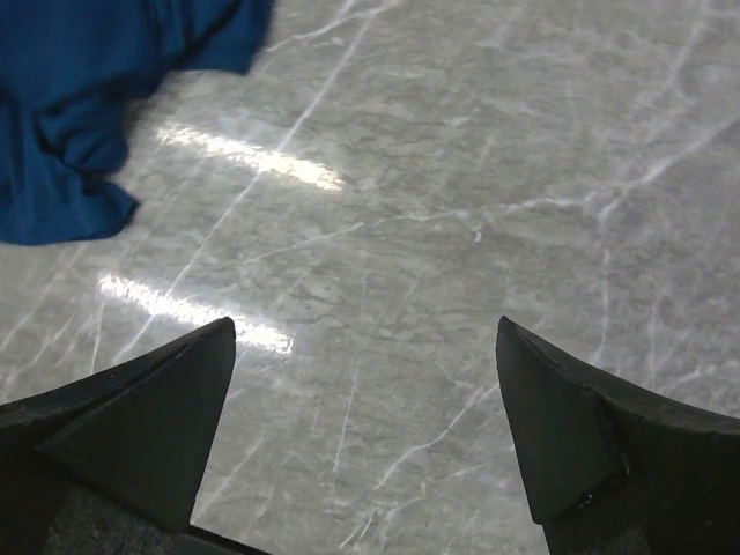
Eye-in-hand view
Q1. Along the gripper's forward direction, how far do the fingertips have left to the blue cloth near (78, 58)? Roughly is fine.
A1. Approximately 23cm.

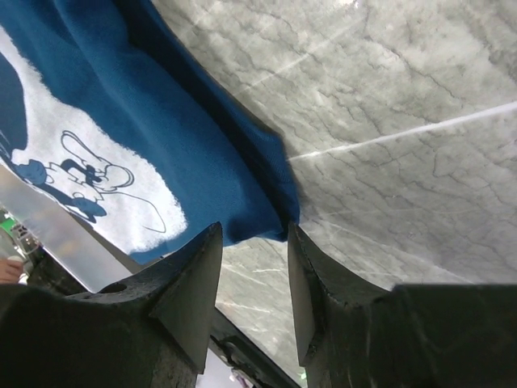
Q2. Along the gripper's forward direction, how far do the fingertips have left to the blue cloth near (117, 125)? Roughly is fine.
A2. Approximately 5cm.

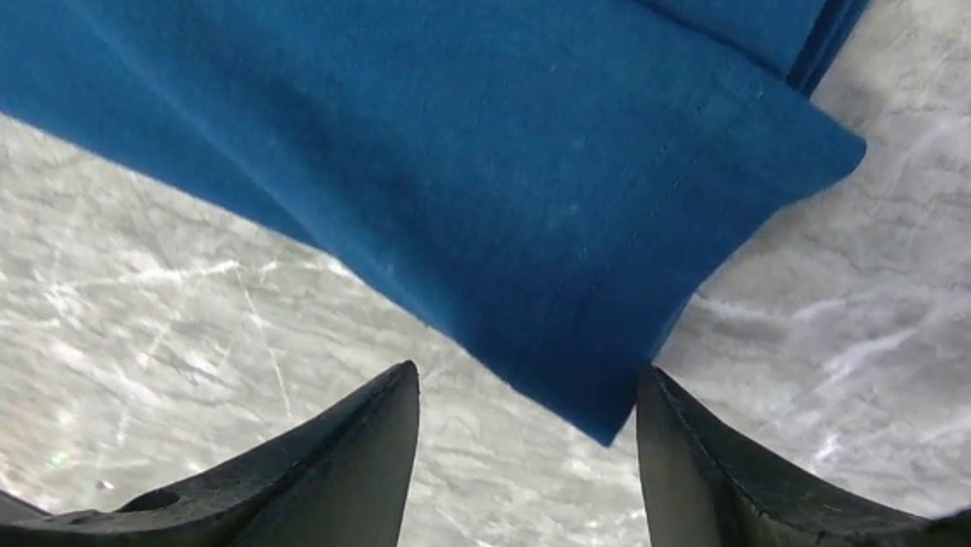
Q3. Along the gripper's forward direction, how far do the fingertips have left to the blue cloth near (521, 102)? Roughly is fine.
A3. Approximately 4cm.

